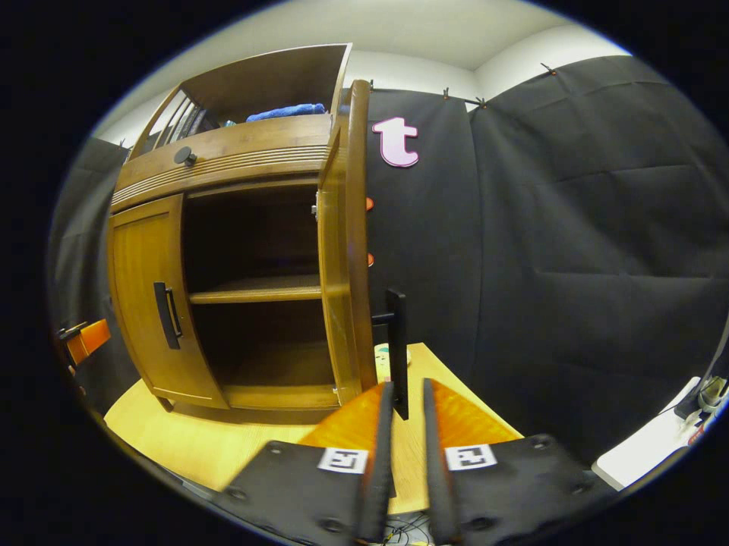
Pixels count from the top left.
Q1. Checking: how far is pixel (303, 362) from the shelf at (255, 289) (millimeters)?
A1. about 352 millimeters

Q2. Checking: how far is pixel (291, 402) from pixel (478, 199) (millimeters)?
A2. about 1169 millimeters

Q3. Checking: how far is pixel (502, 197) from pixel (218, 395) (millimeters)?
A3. about 1280 millimeters

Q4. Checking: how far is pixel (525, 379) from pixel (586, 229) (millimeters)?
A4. about 728 millimeters

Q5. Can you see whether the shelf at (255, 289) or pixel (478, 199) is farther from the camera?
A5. pixel (478, 199)

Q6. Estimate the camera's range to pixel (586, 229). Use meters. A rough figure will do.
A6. about 0.53 meters

